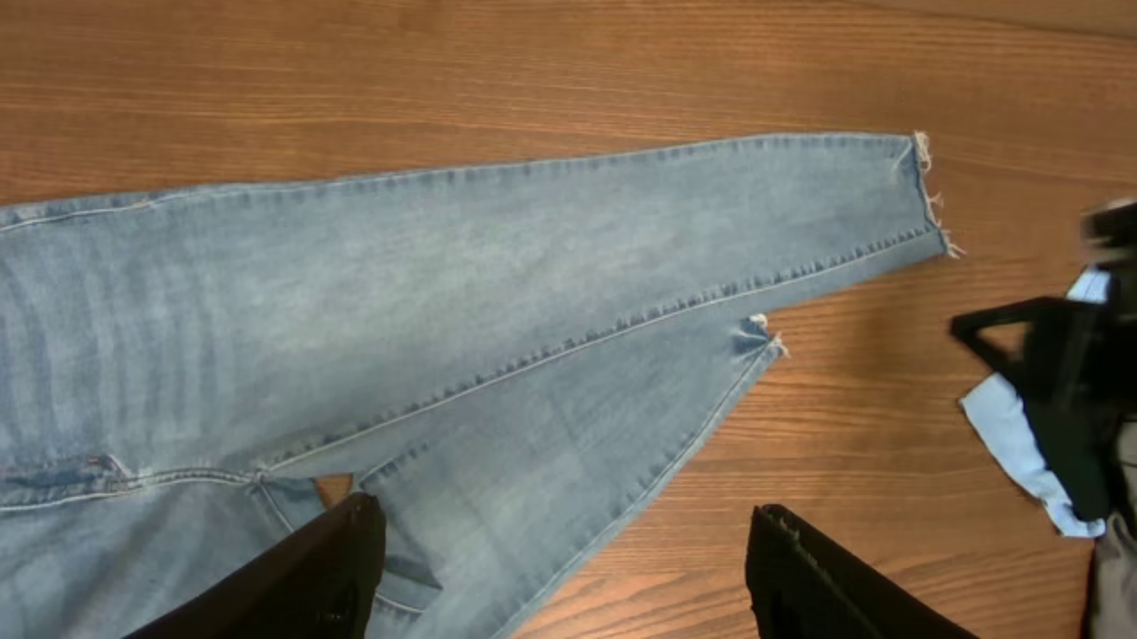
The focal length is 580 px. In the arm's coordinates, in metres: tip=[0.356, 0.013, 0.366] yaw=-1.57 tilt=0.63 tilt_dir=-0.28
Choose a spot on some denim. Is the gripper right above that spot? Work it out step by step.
Denim: at (471, 336)
Going straight down, the gripper lands at: (474, 430)
Error right in the picture ≈ -0.005 m
Error up in the picture ≈ 0.075 m
Picture right, in the arm's axes = (cos(yaw), sin(yaw)) = (cos(-1.57), sin(-1.57)) = (0.001, -1.000)
Picture up, in the arm's axes = (-sin(yaw), cos(yaw)) = (1.000, 0.001)
Move = error right × picture right + error up × picture up = -0.005 × (0.001, -1.000) + 0.075 × (1.000, 0.001) = (0.075, 0.005) m
New position = tip + move = (0.356, 0.013) + (0.075, 0.005) = (0.431, 0.018) m
Length of the move = √(0.075² + 0.005²) = 0.075 m
Lined up (within 0.02 m)? 0.075 ≥ 0.02, so no
